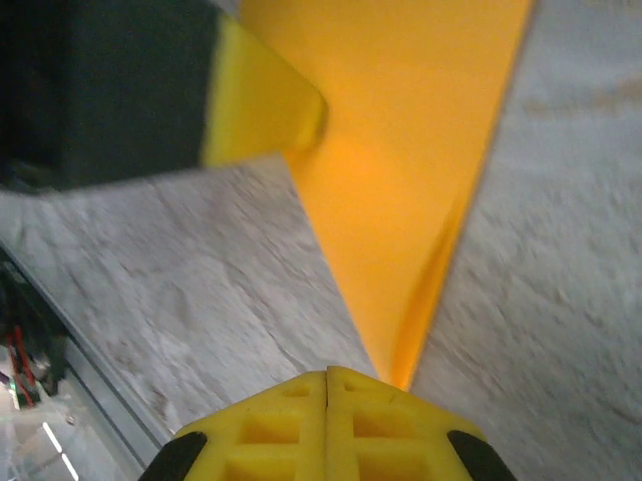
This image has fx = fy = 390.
Q: Tell me how far into the scene the point at [563, 274] sits, measured from the camera. (in centimetres) Round it.
A: Approximately 9cm.
Q: Tell me how far into the scene the point at [577, 210] sits, measured from the camera. (in centimetres) Round it.
A: Approximately 8cm.
Q: Tell me how far into the scene the point at [613, 439] sits, measured from the camera. (in centimetres) Round it.
A: Approximately 8cm.
